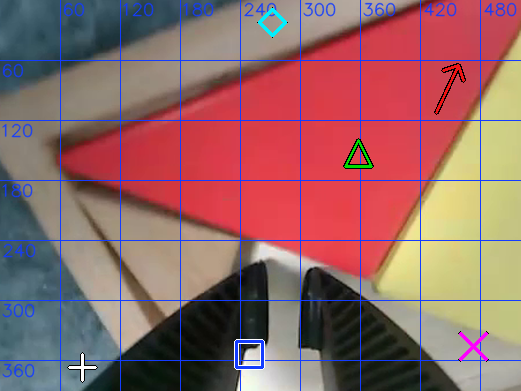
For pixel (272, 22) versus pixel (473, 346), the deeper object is pixel (473, 346).
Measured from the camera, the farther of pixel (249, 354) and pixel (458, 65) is pixel (249, 354).
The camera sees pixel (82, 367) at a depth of 5.5 inches.
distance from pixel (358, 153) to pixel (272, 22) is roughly 1.2 inches
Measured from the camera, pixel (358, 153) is 4.0 inches away.
